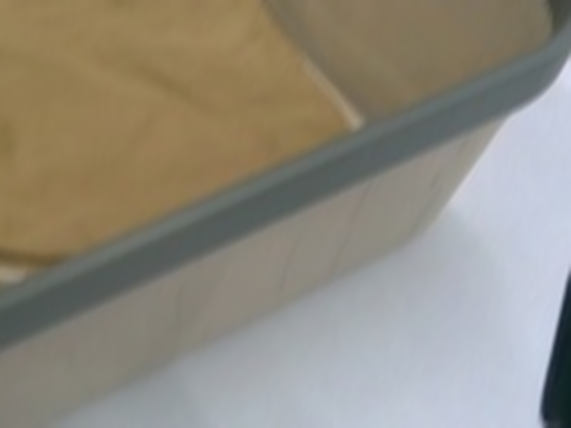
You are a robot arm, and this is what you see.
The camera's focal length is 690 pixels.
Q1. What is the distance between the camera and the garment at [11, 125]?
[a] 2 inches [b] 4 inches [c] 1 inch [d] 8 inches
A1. [d]

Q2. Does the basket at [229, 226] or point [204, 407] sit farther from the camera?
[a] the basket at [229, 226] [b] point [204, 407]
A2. [b]

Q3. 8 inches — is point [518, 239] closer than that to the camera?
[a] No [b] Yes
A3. [a]

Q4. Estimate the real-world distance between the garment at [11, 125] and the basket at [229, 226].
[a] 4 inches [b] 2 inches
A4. [a]

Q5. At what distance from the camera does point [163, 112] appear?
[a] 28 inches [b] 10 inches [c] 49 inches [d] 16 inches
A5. [b]

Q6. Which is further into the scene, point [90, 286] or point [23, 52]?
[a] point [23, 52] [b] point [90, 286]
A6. [a]

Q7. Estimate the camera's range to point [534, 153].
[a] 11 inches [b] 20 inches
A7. [a]

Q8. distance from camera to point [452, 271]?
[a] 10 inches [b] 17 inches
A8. [a]

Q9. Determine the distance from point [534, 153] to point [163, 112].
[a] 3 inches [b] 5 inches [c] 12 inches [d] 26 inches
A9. [b]

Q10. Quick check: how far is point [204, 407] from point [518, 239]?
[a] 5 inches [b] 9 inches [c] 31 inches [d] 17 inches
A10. [a]

